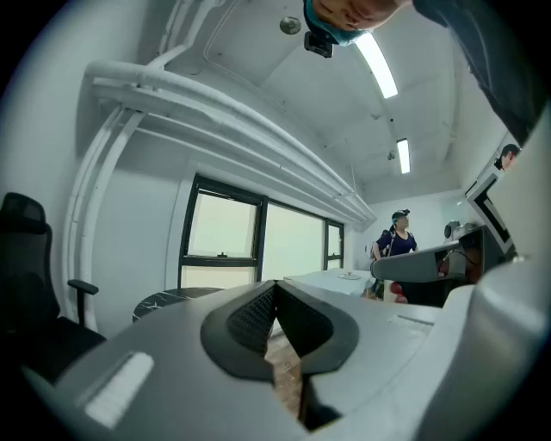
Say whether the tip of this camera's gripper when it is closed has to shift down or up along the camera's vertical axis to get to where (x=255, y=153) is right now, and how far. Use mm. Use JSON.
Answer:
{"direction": "up", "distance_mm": 650}

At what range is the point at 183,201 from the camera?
0.913 metres

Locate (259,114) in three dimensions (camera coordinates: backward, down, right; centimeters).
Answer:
(-82.3, -76.5, -11.4)

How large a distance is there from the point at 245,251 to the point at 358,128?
2829 millimetres

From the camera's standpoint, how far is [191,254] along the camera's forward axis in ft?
3.872

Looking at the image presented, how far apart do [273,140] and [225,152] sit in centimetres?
51.6

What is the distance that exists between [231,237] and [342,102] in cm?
254.6

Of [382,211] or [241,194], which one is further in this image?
[382,211]

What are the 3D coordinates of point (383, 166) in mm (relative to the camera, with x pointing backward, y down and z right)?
(-2711, -1329, 2874)

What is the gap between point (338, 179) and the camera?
5.161 ft

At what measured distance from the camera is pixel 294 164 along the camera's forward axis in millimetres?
1360

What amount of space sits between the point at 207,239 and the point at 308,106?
7.859 feet

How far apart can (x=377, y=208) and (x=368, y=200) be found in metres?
0.378

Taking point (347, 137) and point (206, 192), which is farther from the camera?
point (347, 137)

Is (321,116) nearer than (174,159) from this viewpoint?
No

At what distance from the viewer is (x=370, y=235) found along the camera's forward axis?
131.83 inches

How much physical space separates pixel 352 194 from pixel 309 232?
103.8 centimetres

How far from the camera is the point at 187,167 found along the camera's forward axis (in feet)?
3.110

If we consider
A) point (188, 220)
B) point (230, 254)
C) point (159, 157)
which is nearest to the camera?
point (159, 157)

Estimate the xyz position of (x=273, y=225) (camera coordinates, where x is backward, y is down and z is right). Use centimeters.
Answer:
(-188.9, 12.3, -2.1)

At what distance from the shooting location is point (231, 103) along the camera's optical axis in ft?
2.232

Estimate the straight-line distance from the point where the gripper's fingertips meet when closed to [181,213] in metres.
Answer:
1.083

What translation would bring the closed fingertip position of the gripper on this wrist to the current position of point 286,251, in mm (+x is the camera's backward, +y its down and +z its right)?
(-1874, 483, 171)

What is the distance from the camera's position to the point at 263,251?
1642 mm

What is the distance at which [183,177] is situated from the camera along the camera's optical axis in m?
0.926

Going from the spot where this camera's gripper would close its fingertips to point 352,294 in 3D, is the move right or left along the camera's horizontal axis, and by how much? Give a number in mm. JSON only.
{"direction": "right", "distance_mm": 687}

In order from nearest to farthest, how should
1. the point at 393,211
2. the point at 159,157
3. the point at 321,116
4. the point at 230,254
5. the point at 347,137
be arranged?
the point at 159,157 < the point at 230,254 < the point at 321,116 < the point at 347,137 < the point at 393,211
